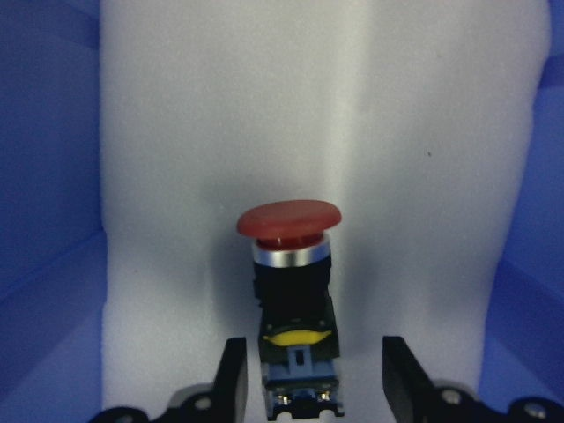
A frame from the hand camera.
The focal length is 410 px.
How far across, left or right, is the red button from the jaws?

Left: 0.3 inches

